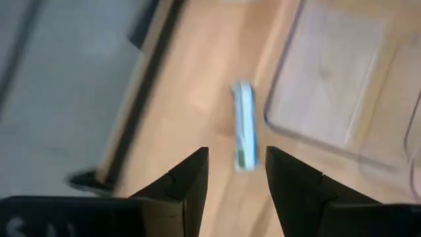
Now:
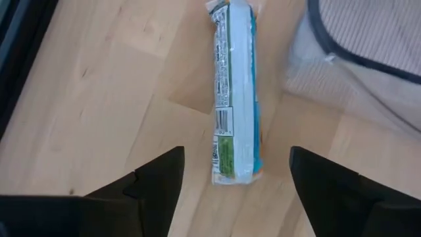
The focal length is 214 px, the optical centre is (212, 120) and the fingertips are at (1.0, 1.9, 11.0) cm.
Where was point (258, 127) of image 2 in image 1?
[256, 142]
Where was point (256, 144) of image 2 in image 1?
[255, 151]
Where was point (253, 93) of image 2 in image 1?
[252, 127]
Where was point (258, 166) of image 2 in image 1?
[256, 163]
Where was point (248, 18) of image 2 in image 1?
[249, 91]
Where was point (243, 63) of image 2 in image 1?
[247, 111]
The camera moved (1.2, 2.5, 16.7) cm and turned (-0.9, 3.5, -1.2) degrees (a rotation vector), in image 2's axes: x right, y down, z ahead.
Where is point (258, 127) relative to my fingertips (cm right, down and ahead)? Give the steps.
In image 1: (256, 142)
Lens distortion: small, but the point shifts too little to triangulate reliably
Estimated depth: about 14.7 cm
Right of the camera = (x - centre x) * depth / focal length = (258 - 212) * 14.7 / 214 = 3.2 cm
Down from the camera = (y - centre y) * depth / focal length = (127 - 120) * 14.7 / 214 = 0.5 cm
Offset = (right, down, depth) - fingertips = (3.2, 0.5, 14.7) - (1.0, 1.9, 11.0) = (2.2, -1.4, 3.7) cm
Is that point where the fingertips would close? no
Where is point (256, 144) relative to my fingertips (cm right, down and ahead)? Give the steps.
In image 1: (255, 151)
Lens distortion: small
Without the rotation = (255, 151) rotated by (0.9, -3.5, 1.2) degrees = (241, 148)
Parallax in x = 241 - 256 = -15 px
Pixels from centre = 241 - 212 = 29 px
Depth = (focal length * move right - pixels from centre * move ahead) / parallax = (214 * 1.2 - 29 * 16.7) / (-15) = (256.8 - 484.3) / (-15) = -227.5 / (-15) = 15.2 cm
Right of the camera = (x - centre x) * depth / focal length = (256 - 212) * 15.2 / 214 = 3.1 cm
Down from the camera = (y - centre y) * depth / focal length = (144 - 120) * 15.2 / 214 = 1.7 cm
Offset = (right, down, depth) - fingertips = (3.1, 1.7, 15.2) - (1.0, 1.9, 11.0) = (2.1, -0.2, 4.2) cm
Is that point where the fingertips would close? no
